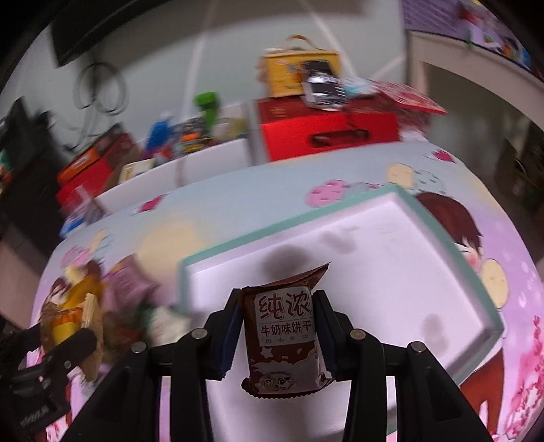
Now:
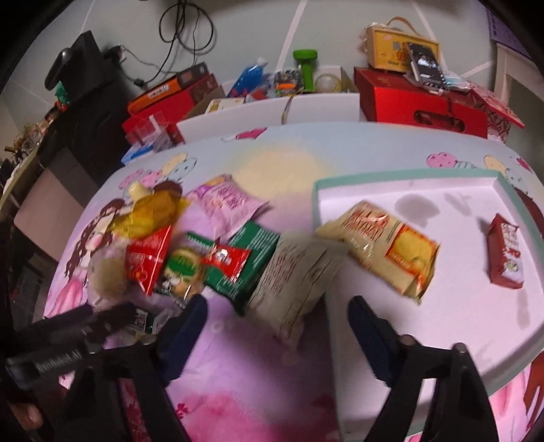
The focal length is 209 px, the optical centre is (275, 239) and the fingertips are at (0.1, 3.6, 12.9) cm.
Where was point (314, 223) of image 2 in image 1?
[181, 300]
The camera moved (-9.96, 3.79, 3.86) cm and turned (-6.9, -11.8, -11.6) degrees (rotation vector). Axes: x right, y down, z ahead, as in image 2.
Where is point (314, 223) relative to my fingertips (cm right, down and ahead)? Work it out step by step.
In image 1: (181, 300)
Lens distortion: too large to triangulate
Estimated depth ≈ 19.6 cm
Right of the camera = (x - centre x) · depth / focal length = (314 - 275) · 19.6 / 209 = 3.7 cm
Down from the camera = (y - centre y) · depth / focal length = (223 - 239) · 19.6 / 209 = -1.5 cm
From the fingertips = (right, down, depth) - fingertips = (3.7, -1.5, 19.6) - (0.1, 3.6, 12.9) = (3.6, -5.1, 6.7) cm
Between the fingers? no
